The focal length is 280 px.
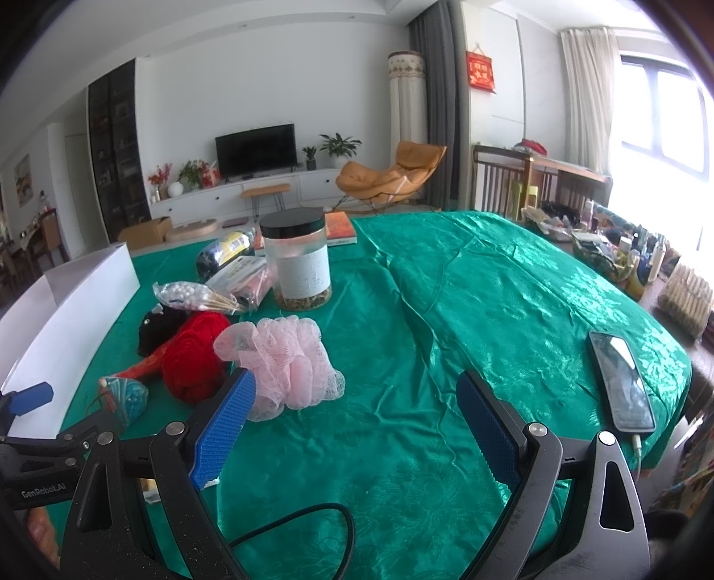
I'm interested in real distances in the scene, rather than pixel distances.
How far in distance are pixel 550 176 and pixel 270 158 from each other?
10.077 ft

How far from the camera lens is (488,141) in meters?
2.084

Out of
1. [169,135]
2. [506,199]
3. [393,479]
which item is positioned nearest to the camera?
[393,479]

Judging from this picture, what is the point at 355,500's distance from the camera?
0.157 meters

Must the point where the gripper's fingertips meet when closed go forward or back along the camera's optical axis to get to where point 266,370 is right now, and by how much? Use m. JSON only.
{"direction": "forward", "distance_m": 0.051}

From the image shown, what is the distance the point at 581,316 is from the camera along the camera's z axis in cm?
30.7

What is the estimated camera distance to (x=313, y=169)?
2.748 meters

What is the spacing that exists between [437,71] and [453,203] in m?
1.412

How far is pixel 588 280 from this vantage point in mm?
389

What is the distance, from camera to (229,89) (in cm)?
213.2

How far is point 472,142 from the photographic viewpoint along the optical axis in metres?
2.076

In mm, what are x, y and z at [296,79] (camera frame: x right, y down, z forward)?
(-591, -2287, 2225)

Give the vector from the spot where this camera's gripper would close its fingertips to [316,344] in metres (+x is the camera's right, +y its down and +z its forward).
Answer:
(-0.027, -0.002, 0.063)

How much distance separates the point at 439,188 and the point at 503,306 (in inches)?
99.67

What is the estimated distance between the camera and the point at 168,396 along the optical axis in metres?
0.233

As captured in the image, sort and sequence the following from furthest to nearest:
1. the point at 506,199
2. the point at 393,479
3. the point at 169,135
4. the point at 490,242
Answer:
the point at 169,135, the point at 506,199, the point at 490,242, the point at 393,479

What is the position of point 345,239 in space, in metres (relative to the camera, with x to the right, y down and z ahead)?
(-0.015, -0.110, 0.540)

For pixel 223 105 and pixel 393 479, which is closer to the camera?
pixel 393 479

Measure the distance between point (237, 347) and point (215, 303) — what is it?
0.325 ft

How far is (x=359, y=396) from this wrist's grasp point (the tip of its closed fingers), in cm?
12.4

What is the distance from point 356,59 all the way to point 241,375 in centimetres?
331.5

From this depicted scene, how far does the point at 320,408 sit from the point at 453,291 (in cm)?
25.5

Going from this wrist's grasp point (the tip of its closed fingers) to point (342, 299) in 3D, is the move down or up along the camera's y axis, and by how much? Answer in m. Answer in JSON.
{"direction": "up", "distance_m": 0.031}

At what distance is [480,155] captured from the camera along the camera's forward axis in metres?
2.090

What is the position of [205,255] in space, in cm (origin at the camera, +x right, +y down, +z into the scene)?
(-24.9, -6.7, 41.6)

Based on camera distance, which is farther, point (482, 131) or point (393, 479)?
point (482, 131)
